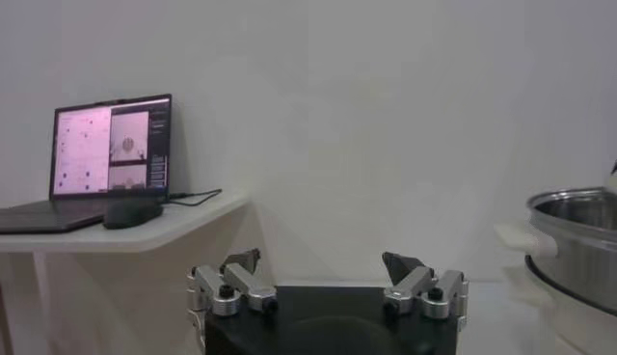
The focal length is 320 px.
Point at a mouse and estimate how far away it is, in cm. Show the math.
Pixel: (129, 213)
Edge pixels: (104, 218), (162, 206)
Size in the image = sqrt((162 - 104)**2 + (218 - 206)**2) = 59 px
True size ~ 9.9 cm
Depth = focal length * true size / size in the image = 320 * 9.9 / 59 = 53.7 cm
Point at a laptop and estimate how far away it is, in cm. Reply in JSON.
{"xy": [110, 148], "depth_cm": 79.1}
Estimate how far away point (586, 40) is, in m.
0.563
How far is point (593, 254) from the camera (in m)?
0.281
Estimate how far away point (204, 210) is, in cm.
59.9
